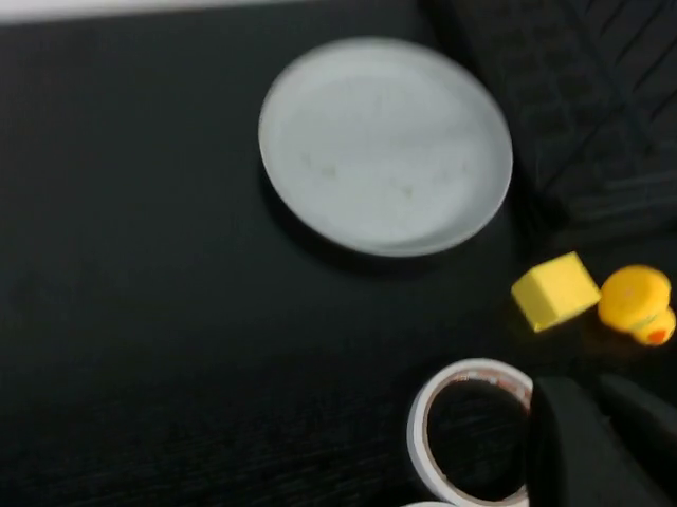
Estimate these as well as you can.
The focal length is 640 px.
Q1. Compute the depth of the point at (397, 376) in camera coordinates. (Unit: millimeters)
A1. Roughly 417 mm

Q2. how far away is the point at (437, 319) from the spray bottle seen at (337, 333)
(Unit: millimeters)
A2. Can't see any spray bottle

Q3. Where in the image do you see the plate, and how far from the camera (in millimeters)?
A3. (385, 143), 505 mm

